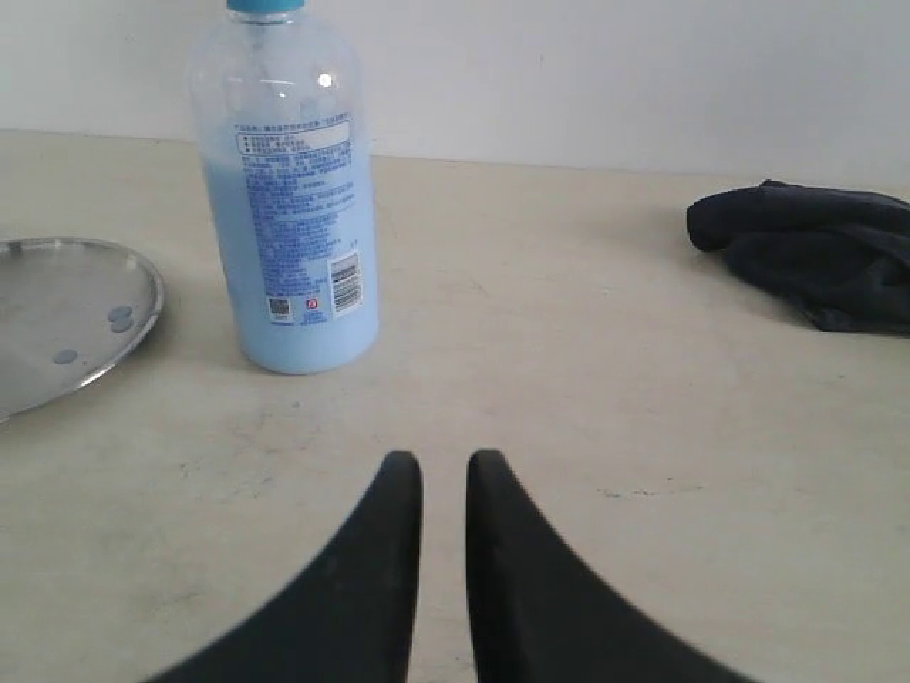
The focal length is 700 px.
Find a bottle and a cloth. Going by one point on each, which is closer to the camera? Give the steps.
Bottle: at (292, 214), depth ~ 35.2 cm
Cloth: at (818, 249), depth ~ 46.9 cm
Depths: 35.2 < 46.9
Closer to the camera: bottle
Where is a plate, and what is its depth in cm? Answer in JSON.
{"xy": [57, 305], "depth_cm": 47.0}
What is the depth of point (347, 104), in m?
0.345
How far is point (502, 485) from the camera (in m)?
0.103
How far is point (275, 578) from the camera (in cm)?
30.3
